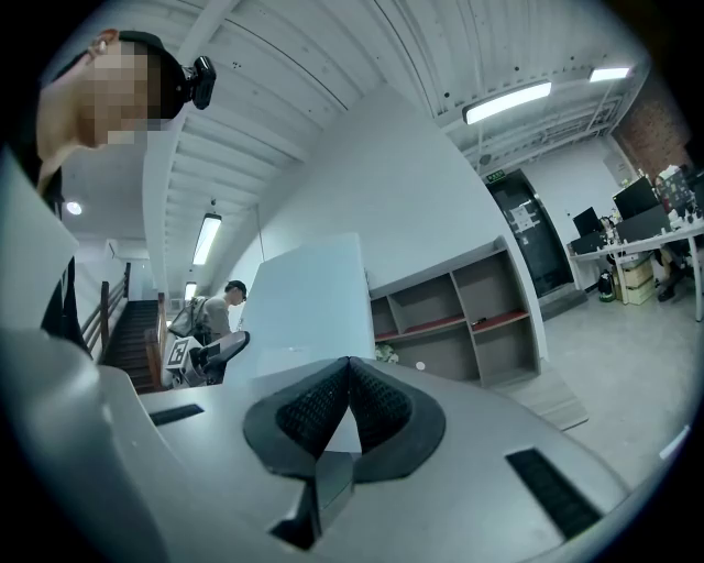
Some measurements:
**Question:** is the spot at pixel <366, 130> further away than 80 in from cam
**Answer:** no

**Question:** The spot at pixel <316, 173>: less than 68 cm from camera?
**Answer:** no

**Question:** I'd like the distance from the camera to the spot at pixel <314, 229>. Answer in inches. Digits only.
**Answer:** 50.9

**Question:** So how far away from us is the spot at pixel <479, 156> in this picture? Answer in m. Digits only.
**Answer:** 1.676

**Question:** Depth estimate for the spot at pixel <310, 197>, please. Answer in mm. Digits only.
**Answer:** 1324

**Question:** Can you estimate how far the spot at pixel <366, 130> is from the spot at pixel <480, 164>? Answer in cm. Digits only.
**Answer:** 210.8

